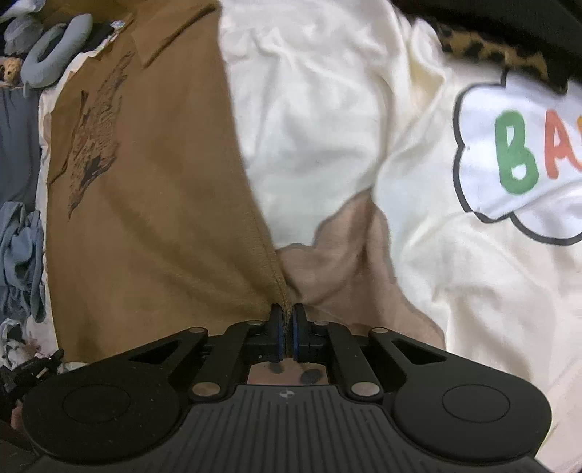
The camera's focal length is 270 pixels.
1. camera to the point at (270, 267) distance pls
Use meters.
0.160 meters.
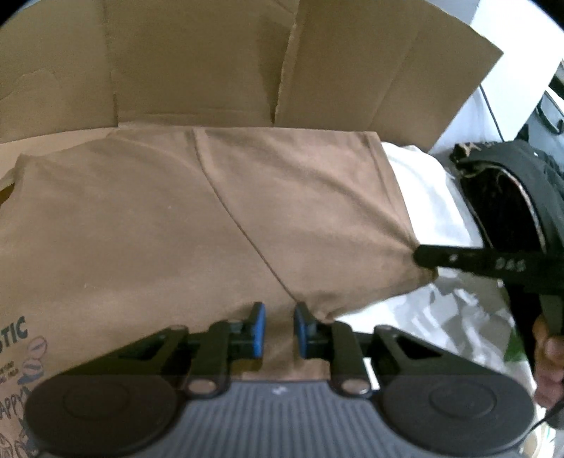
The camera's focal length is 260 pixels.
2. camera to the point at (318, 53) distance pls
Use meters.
0.205 meters.
